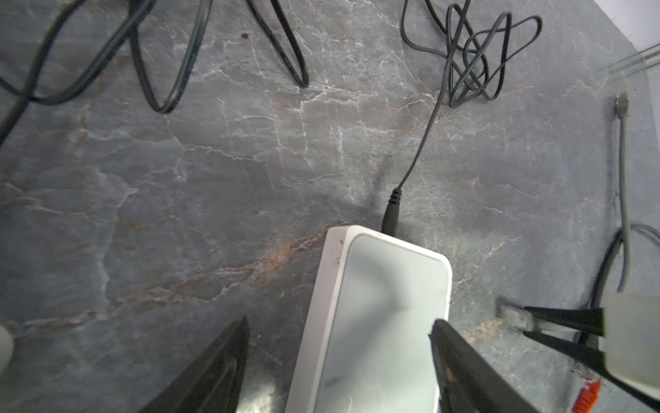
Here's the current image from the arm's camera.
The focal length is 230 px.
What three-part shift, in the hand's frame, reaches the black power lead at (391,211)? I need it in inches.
1.3 inches right, 1.1 inches up, 1.9 inches forward

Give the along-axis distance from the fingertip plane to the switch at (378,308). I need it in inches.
Approx. 0.5 inches

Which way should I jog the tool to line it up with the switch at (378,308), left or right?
Right

